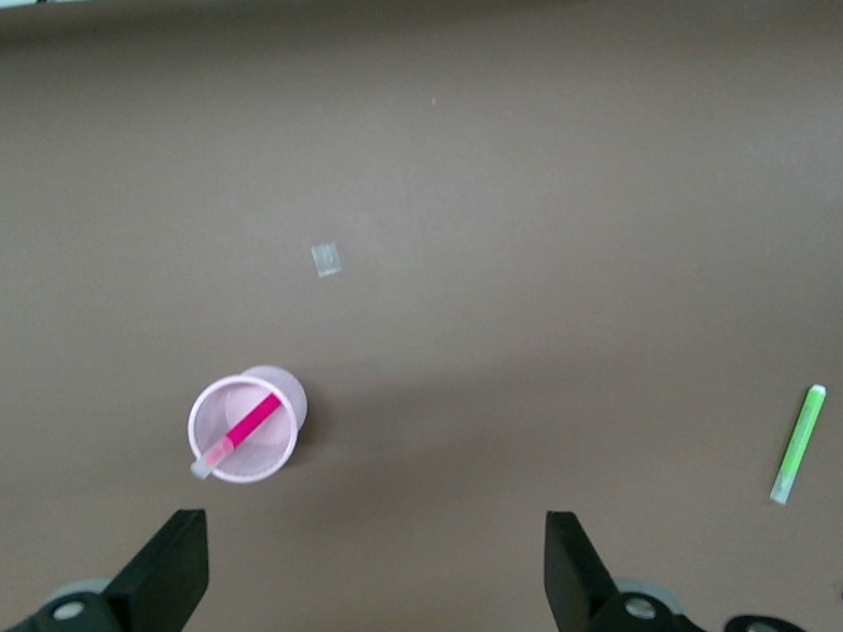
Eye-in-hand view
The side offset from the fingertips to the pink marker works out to 14.8 centimetres left.
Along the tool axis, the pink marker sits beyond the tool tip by 33.2 centimetres.
